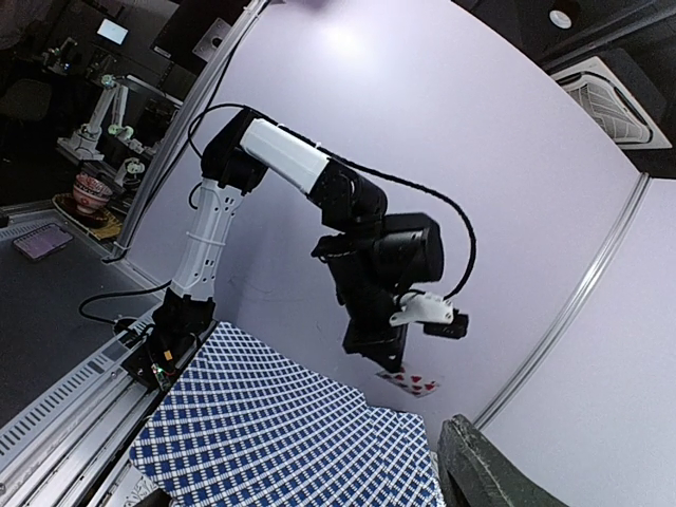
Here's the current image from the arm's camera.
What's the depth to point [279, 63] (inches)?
Roughly 27.4 in.
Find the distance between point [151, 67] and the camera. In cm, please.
352.5 cm from the camera.
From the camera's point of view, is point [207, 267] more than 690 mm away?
No
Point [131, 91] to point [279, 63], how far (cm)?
76.6 cm
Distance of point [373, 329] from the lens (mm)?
It's roughly 414 mm from the lens.
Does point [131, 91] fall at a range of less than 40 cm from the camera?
No
